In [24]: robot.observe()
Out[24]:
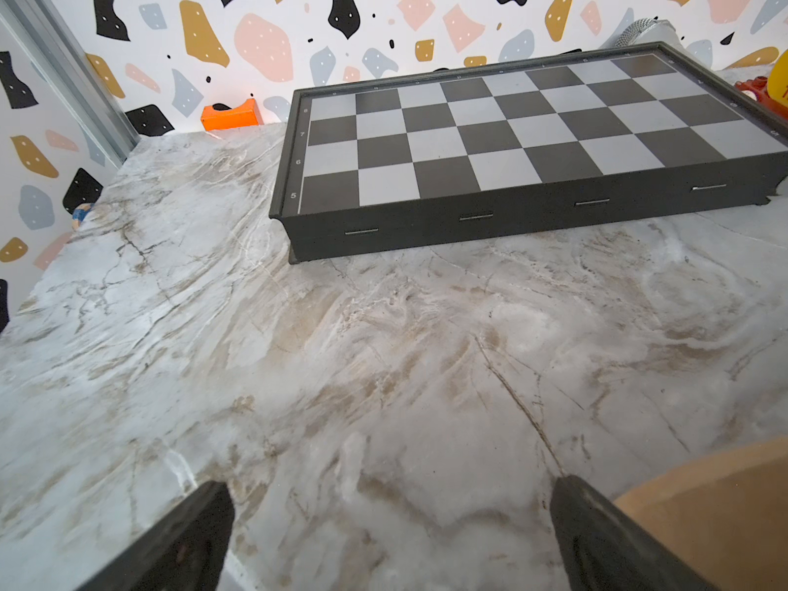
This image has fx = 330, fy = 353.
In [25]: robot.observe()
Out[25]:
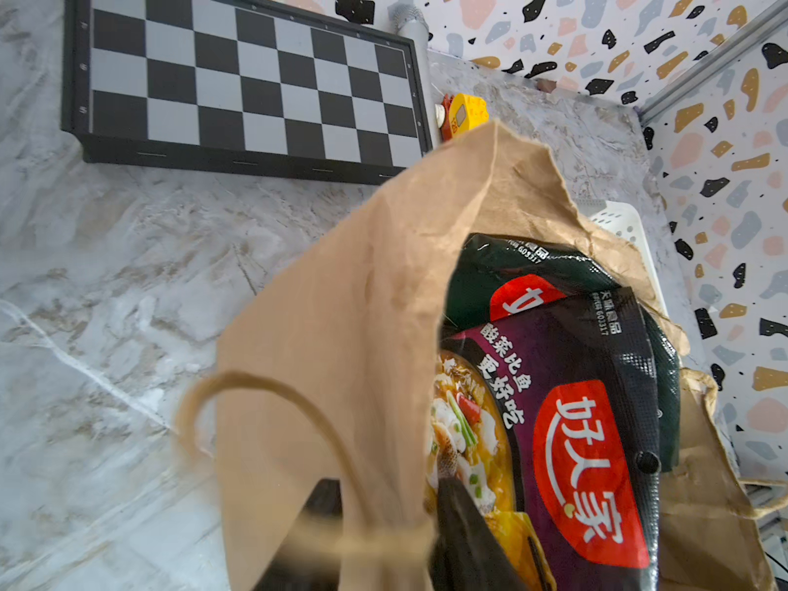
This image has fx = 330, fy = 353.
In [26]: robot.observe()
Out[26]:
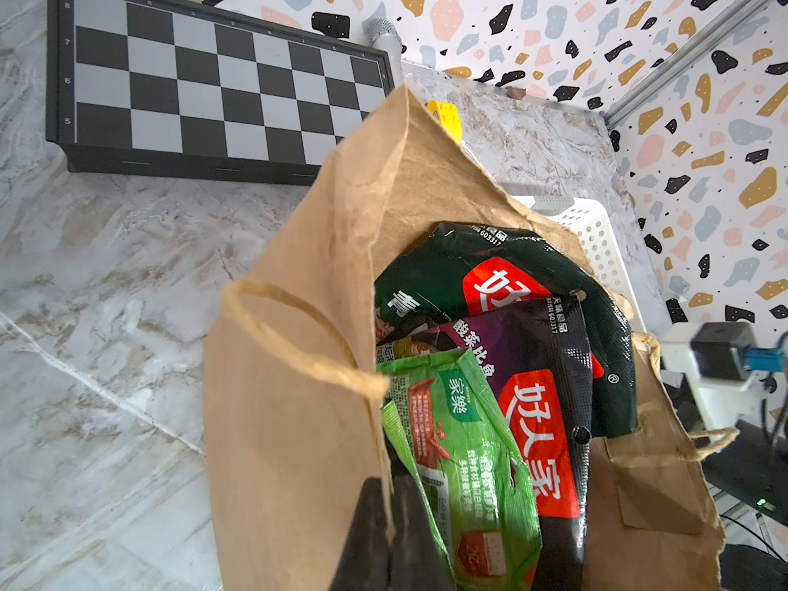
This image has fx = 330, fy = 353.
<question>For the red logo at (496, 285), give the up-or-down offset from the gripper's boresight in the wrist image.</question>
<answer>Roughly 3mm up.</answer>
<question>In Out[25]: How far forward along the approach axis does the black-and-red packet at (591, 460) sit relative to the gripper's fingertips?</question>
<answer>53mm.</answer>
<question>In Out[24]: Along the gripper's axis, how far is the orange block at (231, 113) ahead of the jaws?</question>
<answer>About 354mm, forward only.</answer>
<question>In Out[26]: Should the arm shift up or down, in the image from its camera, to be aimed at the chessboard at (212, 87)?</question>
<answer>Move up in the image.</answer>
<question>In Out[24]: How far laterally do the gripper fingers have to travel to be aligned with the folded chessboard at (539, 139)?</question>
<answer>106mm right, approximately.</answer>
